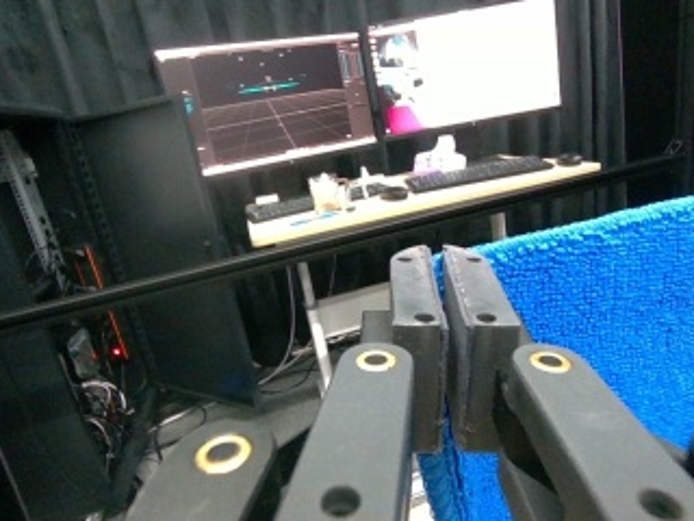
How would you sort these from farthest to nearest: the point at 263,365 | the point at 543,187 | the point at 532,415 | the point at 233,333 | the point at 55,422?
1. the point at 263,365
2. the point at 233,333
3. the point at 55,422
4. the point at 543,187
5. the point at 532,415

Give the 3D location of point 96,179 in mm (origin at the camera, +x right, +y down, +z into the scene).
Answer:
(-825, -270, 1636)

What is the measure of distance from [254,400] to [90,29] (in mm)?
1359

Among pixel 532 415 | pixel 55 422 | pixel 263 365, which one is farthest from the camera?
pixel 263 365

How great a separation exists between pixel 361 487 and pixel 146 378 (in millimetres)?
1973

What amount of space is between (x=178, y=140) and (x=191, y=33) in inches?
24.07

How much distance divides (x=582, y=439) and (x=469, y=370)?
26mm

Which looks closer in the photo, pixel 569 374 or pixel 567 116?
pixel 569 374

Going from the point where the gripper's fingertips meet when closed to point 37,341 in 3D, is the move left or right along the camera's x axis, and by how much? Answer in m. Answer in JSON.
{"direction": "left", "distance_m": 0.753}

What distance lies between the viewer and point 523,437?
69 mm

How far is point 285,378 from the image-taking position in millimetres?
1914

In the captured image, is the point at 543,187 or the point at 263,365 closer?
the point at 543,187

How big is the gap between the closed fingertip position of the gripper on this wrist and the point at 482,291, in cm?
2.5

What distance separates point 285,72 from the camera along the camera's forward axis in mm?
1420

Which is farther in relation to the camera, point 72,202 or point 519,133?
point 519,133

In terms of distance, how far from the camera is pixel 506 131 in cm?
209.3

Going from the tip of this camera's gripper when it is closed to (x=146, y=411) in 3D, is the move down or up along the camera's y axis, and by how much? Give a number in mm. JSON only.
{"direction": "down", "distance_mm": 519}

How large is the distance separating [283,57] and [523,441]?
1.494 m

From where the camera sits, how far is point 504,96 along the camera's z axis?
152.2 centimetres

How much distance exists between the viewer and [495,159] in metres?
1.625

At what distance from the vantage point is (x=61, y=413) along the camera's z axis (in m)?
1.238

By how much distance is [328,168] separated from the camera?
1883 millimetres

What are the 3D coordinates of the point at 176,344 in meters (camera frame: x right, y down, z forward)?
(-0.583, 0.289, 1.684)

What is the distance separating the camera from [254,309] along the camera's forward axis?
193.5cm

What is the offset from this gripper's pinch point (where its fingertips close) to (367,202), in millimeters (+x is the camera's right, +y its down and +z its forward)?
(41, -167, 1193)

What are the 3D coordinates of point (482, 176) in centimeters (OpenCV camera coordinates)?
(38.9, -23.9, 131.6)

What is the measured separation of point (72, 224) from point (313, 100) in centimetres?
92.3
